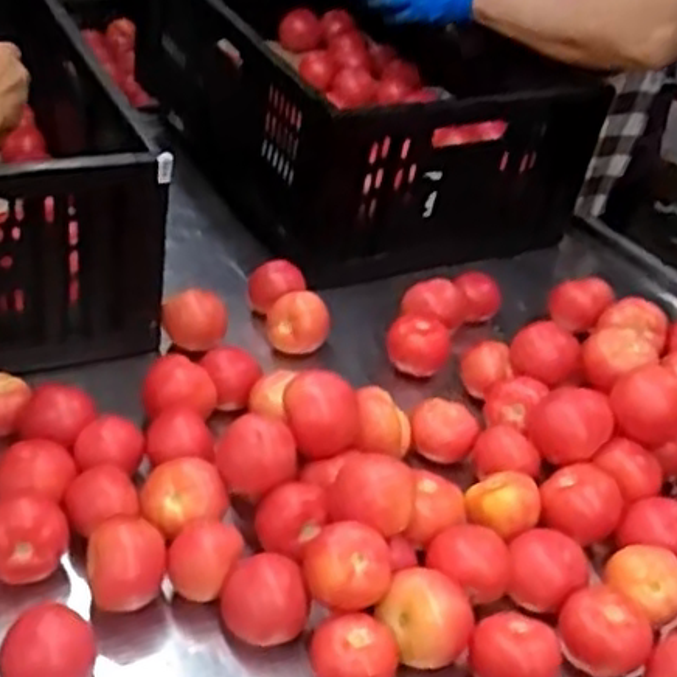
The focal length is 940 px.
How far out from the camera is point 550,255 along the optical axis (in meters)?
1.250

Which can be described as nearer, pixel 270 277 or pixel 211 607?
pixel 211 607

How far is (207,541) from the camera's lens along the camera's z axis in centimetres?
69.7

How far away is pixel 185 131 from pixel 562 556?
866 mm

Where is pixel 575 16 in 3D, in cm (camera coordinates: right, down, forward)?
(28.1, -38.3, 114.7)

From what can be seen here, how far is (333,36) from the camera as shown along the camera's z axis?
1.462m

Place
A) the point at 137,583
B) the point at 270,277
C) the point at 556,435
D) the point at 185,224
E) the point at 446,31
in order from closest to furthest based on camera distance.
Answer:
the point at 137,583 → the point at 556,435 → the point at 270,277 → the point at 185,224 → the point at 446,31

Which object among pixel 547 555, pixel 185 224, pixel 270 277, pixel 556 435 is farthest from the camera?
pixel 185 224

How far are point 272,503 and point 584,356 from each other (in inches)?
14.01

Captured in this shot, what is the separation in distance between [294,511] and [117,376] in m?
0.306

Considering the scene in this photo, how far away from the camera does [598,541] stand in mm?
812

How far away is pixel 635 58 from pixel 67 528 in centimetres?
84.0

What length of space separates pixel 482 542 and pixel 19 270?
48.3 centimetres

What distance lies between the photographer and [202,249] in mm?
1172

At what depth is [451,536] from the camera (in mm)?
737

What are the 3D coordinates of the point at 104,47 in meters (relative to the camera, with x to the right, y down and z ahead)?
(-0.499, -0.621, 2.005)

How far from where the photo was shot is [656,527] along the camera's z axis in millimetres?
785

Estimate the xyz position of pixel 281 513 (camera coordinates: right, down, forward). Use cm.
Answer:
(-4.4, 13.7, 73.1)

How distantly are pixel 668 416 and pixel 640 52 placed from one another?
50.7cm

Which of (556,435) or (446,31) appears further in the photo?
(446,31)

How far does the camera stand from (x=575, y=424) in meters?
0.824

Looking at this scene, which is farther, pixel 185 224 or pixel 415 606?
pixel 185 224

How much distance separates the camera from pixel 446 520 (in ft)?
2.479
